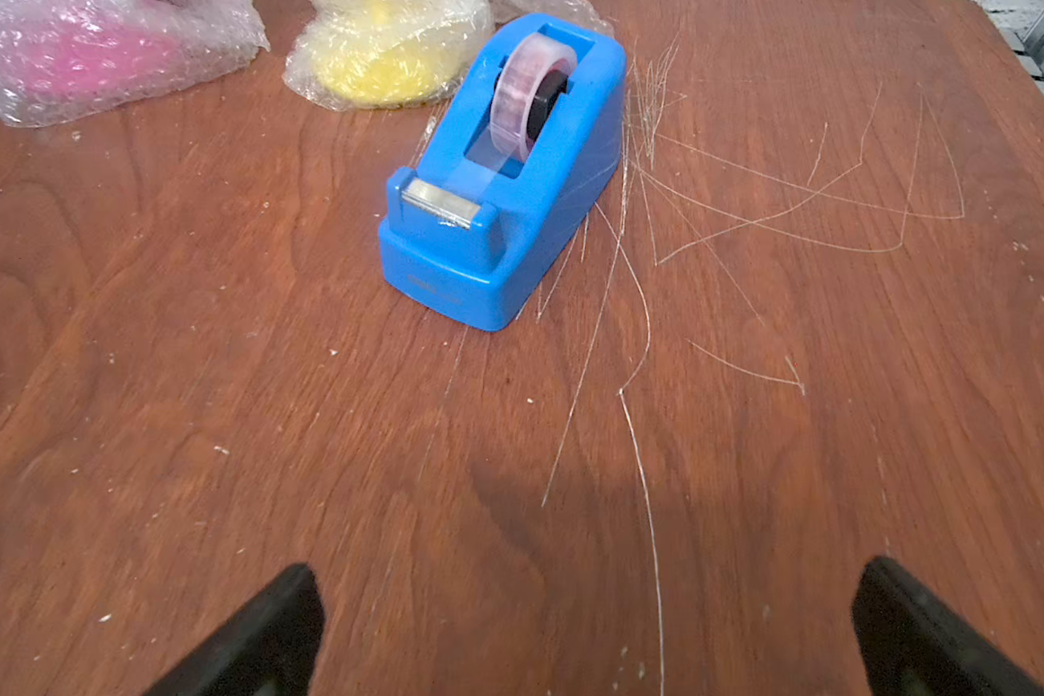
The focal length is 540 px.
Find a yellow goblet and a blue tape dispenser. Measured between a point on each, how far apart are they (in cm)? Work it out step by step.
Yellow goblet: pixel (363, 63), depth: about 23.3 cm
Blue tape dispenser: pixel (505, 170), depth: about 18.9 cm
Offset across the image: about 8.6 cm
Depth offset = 23.3 - 18.9 = 4.4 cm
Straight-line distance = sqrt(offset across the image^2 + depth offset^2) = sqrt(8.6^2 + 4.4^2) = 9.7 cm
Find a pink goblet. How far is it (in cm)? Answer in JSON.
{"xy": [64, 53], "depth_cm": 20.6}
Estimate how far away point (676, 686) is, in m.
0.135
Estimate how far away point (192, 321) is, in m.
0.179
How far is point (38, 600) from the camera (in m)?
0.133
